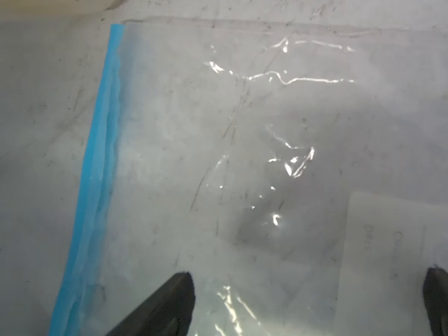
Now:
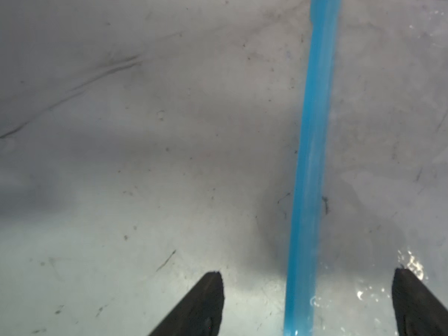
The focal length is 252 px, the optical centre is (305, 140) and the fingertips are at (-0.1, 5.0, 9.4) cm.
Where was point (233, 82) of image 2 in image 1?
[38, 187]
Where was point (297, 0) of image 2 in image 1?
[78, 110]
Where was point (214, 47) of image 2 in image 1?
[27, 160]
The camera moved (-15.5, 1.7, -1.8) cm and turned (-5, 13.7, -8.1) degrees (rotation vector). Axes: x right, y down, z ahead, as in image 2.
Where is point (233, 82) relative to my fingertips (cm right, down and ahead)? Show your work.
Same point in image 1: (38, 187)
Lens distortion: small
With the camera's turn undone = (38, 187) rotated by (5, -13.7, 8.1) degrees = (-139, 121)
Parallax in x = -139 - 233 = -372 px
Pixels from centre = -139 - 305 = -444 px
Depth = (focal length × move right - pixels from centre × move ahead) / parallax = (252 × (-15.5) - (-444) × (-1.8)) / (-372) = (-3906 - 799.2) / (-372) = -4705.2 / (-372) = 12.6 cm
Right of the camera ≈ -3.6 cm
Down from the camera ≈ -2.7 cm
From the fingertips = (right, down, depth) - fingertips = (-3.6, -2.7, 12.6) - (-0.1, 5.0, 9.4) = (-3.5, -7.7, 3.2) cm
Between the fingers? no
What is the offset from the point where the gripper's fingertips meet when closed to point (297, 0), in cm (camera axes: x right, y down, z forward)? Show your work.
Same point in image 1: (78, 110)
Lens distortion: small
With the camera's turn undone = (78, 110) rotated by (5, -13.7, 8.1) degrees = (-61, 26)
Parallax in x = -61 - 297 = -358 px
Pixels from centre = -61 - 305 = -366 px
Depth = (focal length × move right - pixels from centre × move ahead) / parallax = (252 × (-15.5) - (-366) × (-1.8)) / (-358) = (-3906 - 658.8) / (-358) = -4564.8 / (-358) = 12.8 cm
Right of the camera ≈ -0.4 cm
Down from the camera ≈ -6.6 cm
From the fingertips = (right, down, depth) - fingertips = (-0.4, -6.6, 12.8) - (-0.1, 5.0, 9.4) = (-0.3, -11.6, 3.4) cm
Between the fingers? no
